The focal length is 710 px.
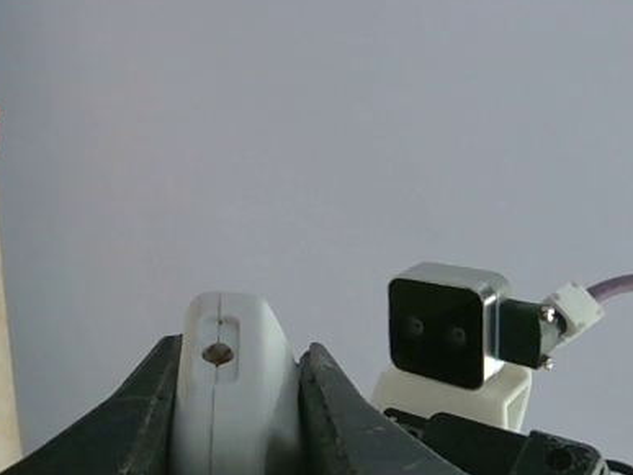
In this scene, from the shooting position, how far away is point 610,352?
77.1 centimetres

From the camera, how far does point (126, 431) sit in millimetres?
92

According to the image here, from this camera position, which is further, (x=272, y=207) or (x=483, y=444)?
(x=272, y=207)

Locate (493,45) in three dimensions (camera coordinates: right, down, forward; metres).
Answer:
(0.184, -0.202, 0.778)

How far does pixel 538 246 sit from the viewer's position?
77.1 cm

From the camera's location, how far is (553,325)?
0.913 feet

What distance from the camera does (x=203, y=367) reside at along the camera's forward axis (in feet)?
0.36

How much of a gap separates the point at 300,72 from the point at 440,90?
0.493ft

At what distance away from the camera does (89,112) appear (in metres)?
0.76

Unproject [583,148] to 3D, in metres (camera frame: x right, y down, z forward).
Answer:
(0.276, -0.093, 0.776)

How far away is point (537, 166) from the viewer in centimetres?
77.4

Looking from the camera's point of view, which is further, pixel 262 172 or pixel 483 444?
pixel 262 172

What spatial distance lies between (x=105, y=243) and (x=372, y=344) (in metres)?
0.31

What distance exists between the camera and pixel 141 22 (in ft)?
2.51

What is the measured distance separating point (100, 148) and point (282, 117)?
0.20 metres

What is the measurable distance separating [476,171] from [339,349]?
0.781ft

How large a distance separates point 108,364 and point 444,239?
0.39 meters

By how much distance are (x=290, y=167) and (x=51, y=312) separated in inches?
12.00

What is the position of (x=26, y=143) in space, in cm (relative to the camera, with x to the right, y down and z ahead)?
(-32.0, -10.4, 75.5)

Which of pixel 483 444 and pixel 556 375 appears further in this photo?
pixel 556 375

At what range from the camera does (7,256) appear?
748mm
